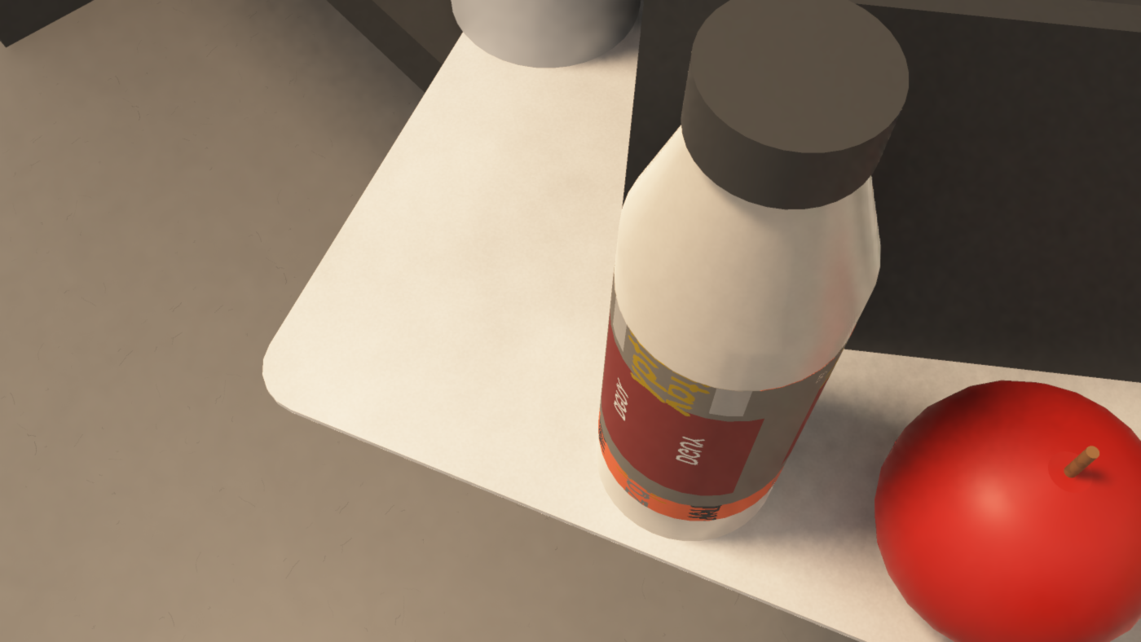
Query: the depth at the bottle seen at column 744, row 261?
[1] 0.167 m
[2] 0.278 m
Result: 1
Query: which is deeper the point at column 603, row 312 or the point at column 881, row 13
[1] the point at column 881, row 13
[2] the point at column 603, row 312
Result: 2
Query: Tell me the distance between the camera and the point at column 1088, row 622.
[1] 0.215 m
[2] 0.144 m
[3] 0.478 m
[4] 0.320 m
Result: 1
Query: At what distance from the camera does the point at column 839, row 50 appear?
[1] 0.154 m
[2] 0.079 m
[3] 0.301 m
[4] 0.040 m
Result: 1
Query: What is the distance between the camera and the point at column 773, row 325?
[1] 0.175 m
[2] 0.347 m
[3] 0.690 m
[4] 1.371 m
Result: 1
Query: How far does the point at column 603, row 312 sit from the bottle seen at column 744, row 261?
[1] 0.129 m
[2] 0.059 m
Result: 1
